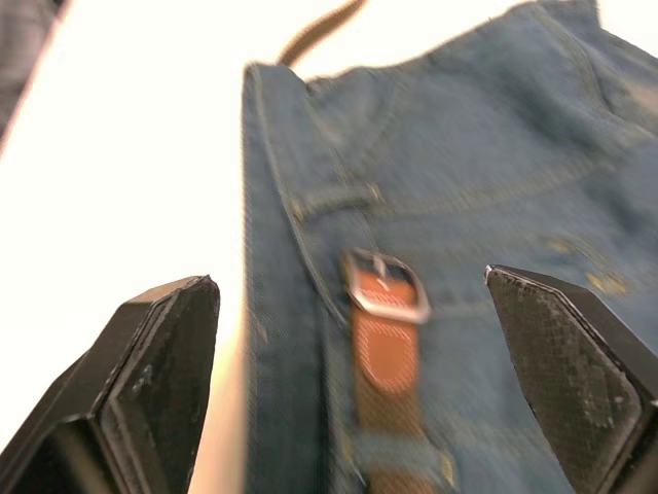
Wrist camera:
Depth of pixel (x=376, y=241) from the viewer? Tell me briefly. 9.2 inches from the camera.
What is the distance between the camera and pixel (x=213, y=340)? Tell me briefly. 3.8 inches.
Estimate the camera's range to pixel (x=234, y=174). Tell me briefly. About 10.7 inches from the camera.
